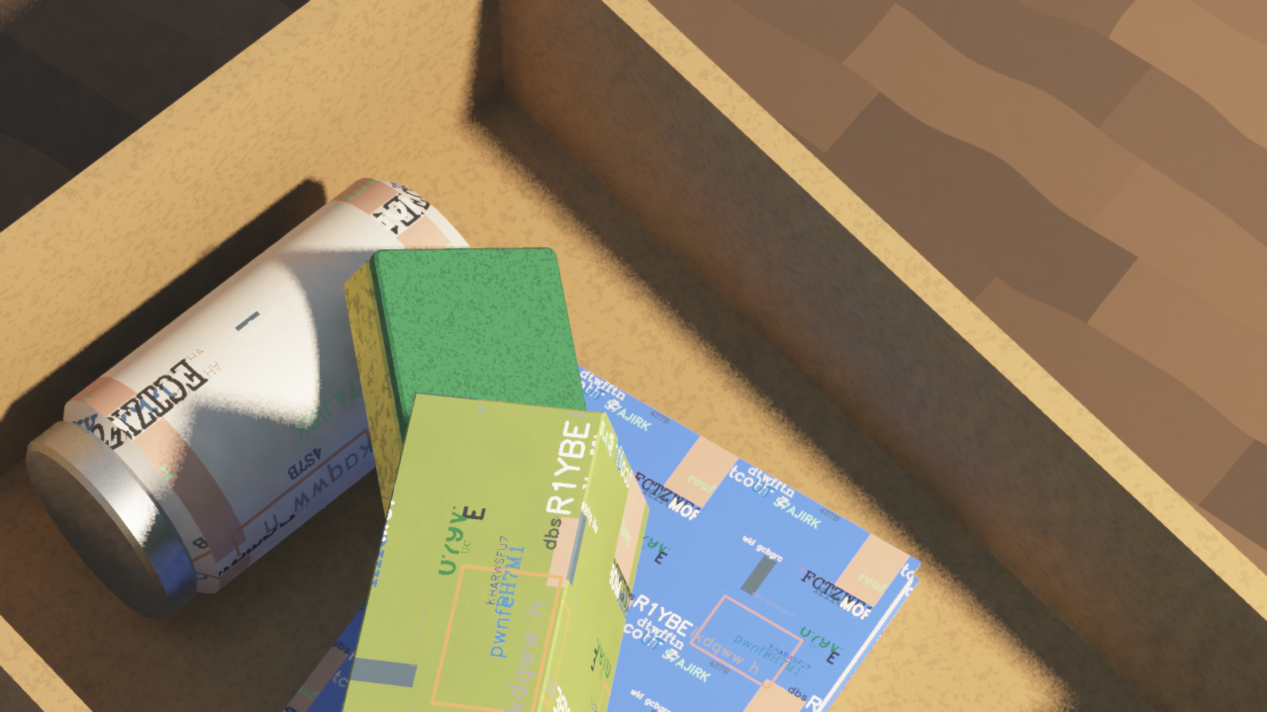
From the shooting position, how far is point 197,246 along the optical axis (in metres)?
1.903

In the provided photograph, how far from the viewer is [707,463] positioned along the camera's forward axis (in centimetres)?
190.1

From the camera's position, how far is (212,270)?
6.306 ft

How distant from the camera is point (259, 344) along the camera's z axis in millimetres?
1851

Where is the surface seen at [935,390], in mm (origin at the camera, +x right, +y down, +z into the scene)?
(95, 11, 1848)

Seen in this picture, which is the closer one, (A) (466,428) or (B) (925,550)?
(A) (466,428)

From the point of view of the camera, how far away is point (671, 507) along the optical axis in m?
1.893

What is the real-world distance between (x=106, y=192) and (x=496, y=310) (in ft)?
0.417

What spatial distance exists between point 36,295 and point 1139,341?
367 mm

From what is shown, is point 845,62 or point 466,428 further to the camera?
point 845,62

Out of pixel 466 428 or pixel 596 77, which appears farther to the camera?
pixel 596 77

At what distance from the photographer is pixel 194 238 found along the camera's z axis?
1.897 metres

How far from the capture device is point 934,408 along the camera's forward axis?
1859 mm

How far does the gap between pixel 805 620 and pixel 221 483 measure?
0.192m

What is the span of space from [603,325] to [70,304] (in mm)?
184

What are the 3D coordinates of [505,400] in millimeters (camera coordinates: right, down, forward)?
(-40, 14, 1828)

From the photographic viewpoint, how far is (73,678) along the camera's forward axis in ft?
6.167
